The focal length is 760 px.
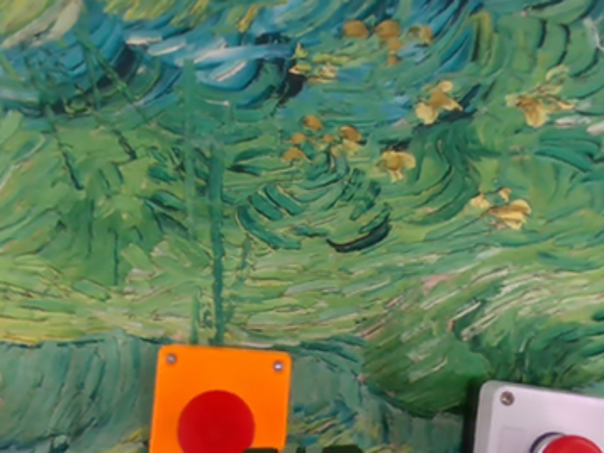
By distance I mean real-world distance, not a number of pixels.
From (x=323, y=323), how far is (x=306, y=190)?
8.5 cm

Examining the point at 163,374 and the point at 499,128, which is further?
the point at 499,128

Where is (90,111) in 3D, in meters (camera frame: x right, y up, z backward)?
(-0.134, 0.073, -0.494)

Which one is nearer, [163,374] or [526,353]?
[163,374]

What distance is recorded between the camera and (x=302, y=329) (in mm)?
479

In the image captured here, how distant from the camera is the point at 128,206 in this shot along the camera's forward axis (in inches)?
19.09

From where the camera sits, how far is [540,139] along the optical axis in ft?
1.62

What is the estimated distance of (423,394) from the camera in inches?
18.70

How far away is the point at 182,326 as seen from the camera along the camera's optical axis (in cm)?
47.8

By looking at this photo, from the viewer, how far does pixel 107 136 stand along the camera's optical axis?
49.2cm

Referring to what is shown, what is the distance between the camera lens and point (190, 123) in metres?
0.49

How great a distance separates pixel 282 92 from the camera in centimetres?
49.6

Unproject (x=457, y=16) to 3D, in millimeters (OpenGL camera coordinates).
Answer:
(100, 136, -503)

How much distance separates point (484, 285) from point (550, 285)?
0.137 feet

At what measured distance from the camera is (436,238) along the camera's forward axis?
1.596 feet

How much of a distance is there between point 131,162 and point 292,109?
0.354 ft

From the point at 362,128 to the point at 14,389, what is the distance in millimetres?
272

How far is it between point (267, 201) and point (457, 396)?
0.561ft

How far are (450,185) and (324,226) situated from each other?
3.33 inches

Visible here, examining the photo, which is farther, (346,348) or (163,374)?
(346,348)

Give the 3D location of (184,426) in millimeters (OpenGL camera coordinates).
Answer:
(-60, -102, -388)
